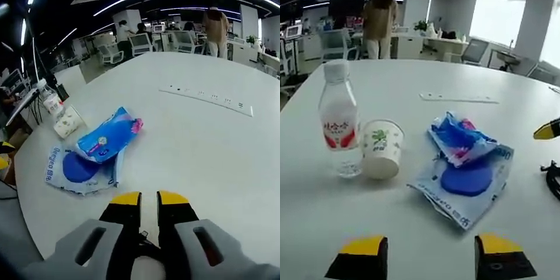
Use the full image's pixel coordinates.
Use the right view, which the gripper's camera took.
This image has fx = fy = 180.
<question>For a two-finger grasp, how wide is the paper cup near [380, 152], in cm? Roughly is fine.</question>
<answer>6 centimetres</answer>
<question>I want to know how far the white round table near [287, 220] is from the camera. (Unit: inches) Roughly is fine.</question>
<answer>7 inches</answer>
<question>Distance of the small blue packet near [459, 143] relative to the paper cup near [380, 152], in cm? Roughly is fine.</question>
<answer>15 centimetres</answer>
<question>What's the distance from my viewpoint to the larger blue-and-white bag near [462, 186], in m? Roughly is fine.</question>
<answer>0.28 metres</answer>
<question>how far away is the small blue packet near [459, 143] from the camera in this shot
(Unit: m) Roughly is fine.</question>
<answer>0.34 metres</answer>
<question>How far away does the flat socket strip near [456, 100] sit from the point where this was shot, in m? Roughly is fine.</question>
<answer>0.56 metres</answer>
